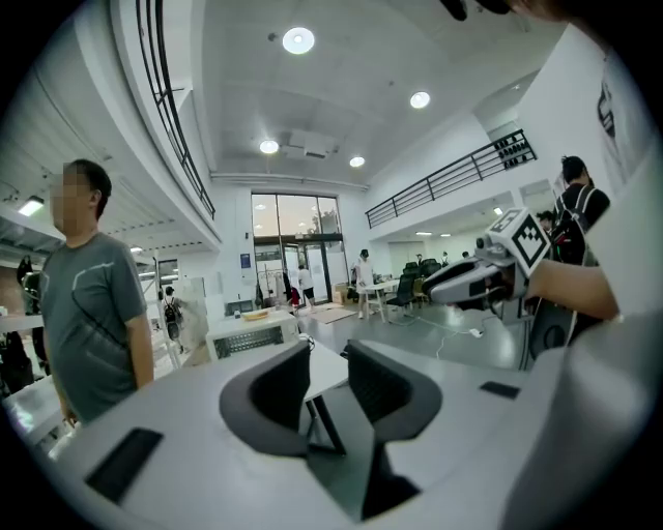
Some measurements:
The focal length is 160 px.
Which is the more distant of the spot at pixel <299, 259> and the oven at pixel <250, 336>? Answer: The spot at pixel <299, 259>.
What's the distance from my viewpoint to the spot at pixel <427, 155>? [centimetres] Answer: About 401.1 centimetres.
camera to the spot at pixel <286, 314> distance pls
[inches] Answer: About 30.8 inches.
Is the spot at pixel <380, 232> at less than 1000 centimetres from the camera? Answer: Yes.
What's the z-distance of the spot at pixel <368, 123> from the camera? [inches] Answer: About 148.2 inches.
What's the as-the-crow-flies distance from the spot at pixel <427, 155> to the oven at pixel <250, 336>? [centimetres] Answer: About 630.4 centimetres.
